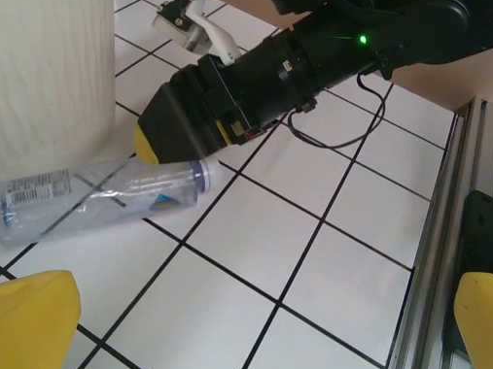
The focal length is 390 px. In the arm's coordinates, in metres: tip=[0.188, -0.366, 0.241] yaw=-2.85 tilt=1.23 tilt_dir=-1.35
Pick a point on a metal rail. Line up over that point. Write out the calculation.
Metal rail: at (439, 236)
Where the gripper would land: below the picture
Error right in the picture ≈ 0.234 m
Error up in the picture ≈ 0.176 m
Picture right, in the arm's axes = (cos(yaw), sin(yaw)) = (cos(-2.85), sin(-2.85)) = (-0.958, -0.287)
Picture up, in the arm's axes = (-sin(yaw), cos(yaw)) = (0.287, -0.958)
Move = error right × picture right + error up × picture up = 0.234 × (-0.958, -0.287) + 0.176 × (0.287, -0.958) = (-0.174, -0.236) m
Goal = tip + move = (0.188, -0.366) + (-0.174, -0.236) = (0.014, -0.602) m
Distance to move = √((-0.174)² + (-0.236)²) = 0.293 m
Lined up before the move (within 0.02 m)? 0.293 ≥ 0.02, so no
